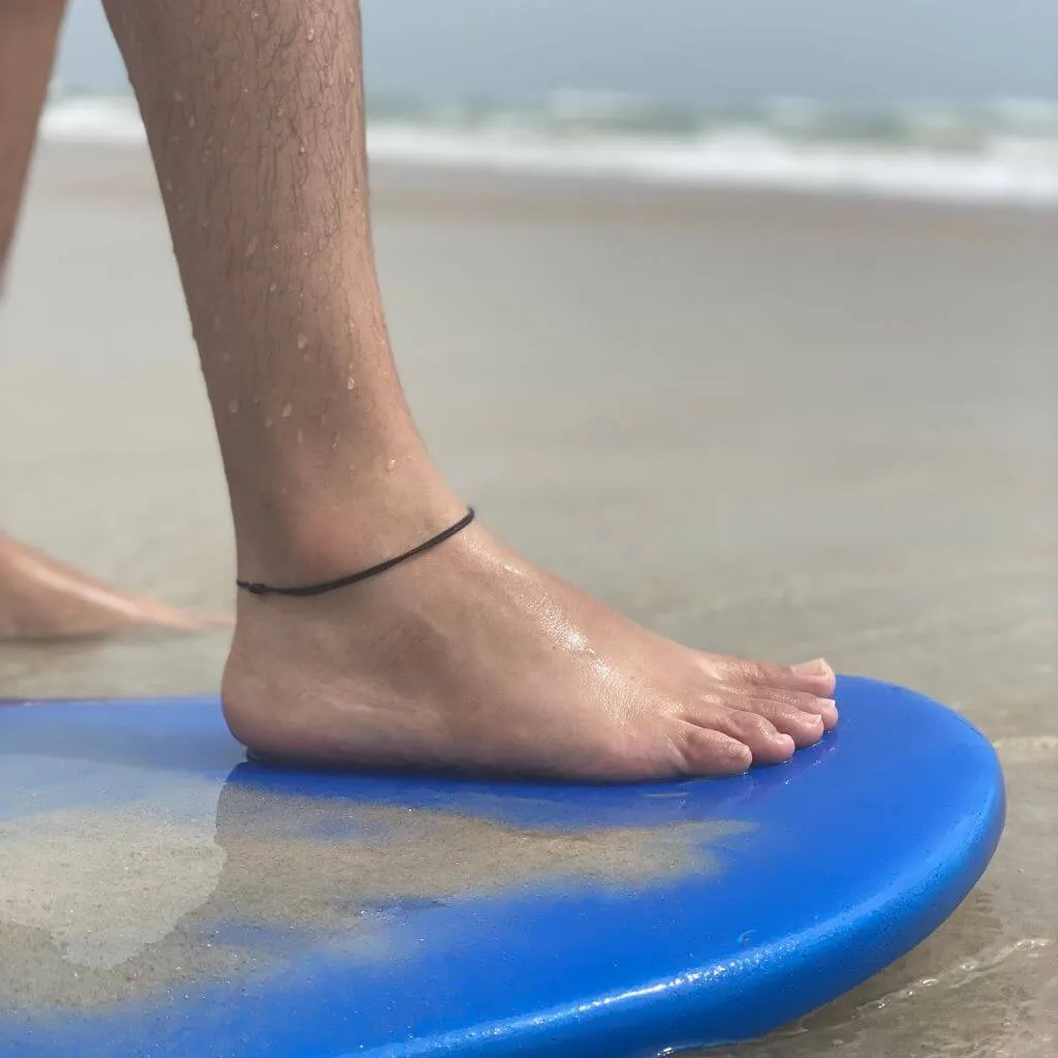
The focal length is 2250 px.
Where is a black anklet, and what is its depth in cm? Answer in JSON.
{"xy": [364, 572], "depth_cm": 93.5}
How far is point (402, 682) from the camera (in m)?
0.941
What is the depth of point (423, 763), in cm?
93.5
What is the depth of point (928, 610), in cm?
125.9
